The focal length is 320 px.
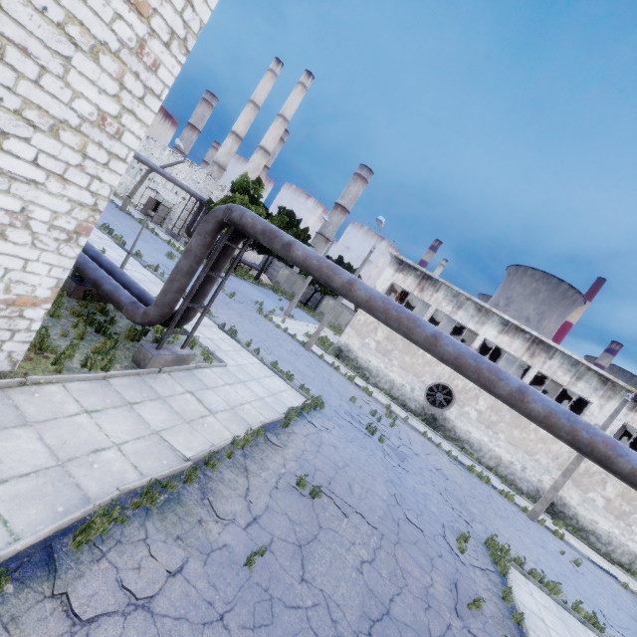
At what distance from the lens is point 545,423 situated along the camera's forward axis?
6.02m

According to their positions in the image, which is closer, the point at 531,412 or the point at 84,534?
the point at 84,534

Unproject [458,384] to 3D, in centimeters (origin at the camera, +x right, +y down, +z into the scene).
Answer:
(1061, 502, 2417)

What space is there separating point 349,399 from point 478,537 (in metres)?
8.27

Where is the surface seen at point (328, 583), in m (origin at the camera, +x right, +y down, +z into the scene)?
(0.21, 5.21, 6.25)

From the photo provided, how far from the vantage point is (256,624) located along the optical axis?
190 inches

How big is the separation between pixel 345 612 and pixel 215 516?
2995mm

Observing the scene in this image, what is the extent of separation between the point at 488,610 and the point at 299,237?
38373 millimetres

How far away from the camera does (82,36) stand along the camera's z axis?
4465 mm

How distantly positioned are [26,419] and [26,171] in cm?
414

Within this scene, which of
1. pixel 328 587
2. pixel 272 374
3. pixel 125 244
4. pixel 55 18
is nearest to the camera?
pixel 55 18

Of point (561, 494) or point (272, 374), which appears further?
point (561, 494)

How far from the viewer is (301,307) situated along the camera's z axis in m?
44.4

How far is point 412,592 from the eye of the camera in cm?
739

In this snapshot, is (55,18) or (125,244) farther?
(125,244)

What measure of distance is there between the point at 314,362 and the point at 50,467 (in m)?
16.8

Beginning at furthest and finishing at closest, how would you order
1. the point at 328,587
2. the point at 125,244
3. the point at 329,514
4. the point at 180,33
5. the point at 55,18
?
the point at 125,244 → the point at 329,514 → the point at 328,587 → the point at 180,33 → the point at 55,18

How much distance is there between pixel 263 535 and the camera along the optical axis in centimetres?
635

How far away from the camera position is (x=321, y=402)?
47.0ft

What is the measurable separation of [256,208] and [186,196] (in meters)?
8.67

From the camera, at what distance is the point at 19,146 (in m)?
4.59

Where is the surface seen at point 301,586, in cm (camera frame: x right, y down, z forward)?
(-32, 491, 584)

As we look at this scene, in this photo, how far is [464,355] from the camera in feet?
21.4
